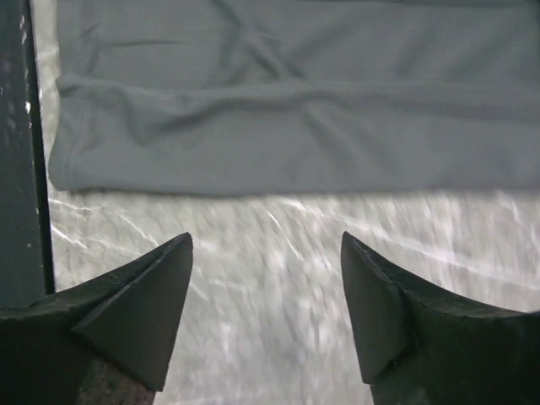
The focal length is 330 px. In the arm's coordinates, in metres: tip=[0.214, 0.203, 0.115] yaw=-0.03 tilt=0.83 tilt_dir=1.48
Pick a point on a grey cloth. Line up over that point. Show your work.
Grey cloth: at (211, 97)
Going straight down, the gripper lands at: (262, 218)
Error right in the picture ≈ -0.039 m
Error up in the picture ≈ 0.092 m
Picture right, in the arm's axes = (cos(yaw), sin(yaw)) = (cos(-0.03), sin(-0.03)) = (1.000, -0.030)
Picture up, in the arm's axes = (-sin(yaw), cos(yaw)) = (0.030, 1.000)
Move = error right × picture right + error up × picture up = -0.039 × (1.000, -0.030) + 0.092 × (0.030, 1.000) = (-0.036, 0.093) m
New position = tip + move = (0.214, 0.203) + (-0.036, 0.093) = (0.178, 0.296) m
Length of the move = √((-0.036)² + 0.093²) = 0.100 m
Lined up before the move (within 0.02 m)? 0.100 ≥ 0.02, so no
